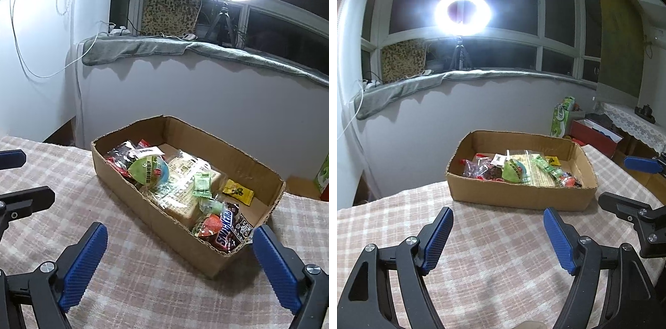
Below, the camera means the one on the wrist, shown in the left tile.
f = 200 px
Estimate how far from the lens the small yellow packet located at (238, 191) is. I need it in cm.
29 cm.
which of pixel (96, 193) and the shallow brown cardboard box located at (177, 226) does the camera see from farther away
Pixel (96, 193).
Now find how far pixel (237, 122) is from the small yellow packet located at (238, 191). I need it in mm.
464 mm.
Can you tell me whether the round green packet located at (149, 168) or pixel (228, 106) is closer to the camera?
The round green packet located at (149, 168).
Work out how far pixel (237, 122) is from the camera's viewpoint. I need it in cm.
69 cm.
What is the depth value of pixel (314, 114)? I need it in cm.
59 cm.
